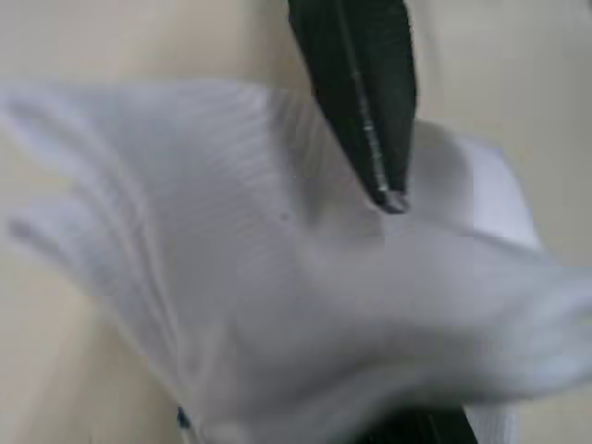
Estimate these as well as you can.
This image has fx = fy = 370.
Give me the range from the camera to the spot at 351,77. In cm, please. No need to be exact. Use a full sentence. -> From where the picture was taken, the spot at 351,77 is about 6 cm away.
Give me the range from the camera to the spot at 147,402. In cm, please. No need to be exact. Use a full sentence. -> From where the picture was taken, the spot at 147,402 is about 9 cm away.
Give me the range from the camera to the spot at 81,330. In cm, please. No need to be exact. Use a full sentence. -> From where the picture was taken, the spot at 81,330 is about 10 cm away.
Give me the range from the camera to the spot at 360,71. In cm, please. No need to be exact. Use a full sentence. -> From where the picture was taken, the spot at 360,71 is about 6 cm away.
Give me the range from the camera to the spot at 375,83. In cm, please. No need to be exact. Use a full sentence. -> From where the picture was taken, the spot at 375,83 is about 6 cm away.
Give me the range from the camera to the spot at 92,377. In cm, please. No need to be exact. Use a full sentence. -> From where the picture was taken, the spot at 92,377 is about 10 cm away.
